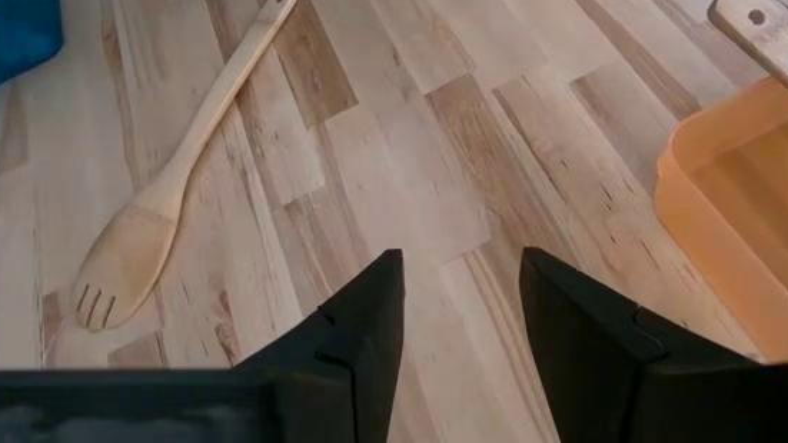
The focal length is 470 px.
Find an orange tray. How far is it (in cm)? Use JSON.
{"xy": [764, 195], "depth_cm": 26.5}
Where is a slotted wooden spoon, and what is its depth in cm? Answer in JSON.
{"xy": [127, 252], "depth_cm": 32.1}
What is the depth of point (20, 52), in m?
0.413
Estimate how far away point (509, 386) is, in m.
0.250
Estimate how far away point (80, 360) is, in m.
0.303
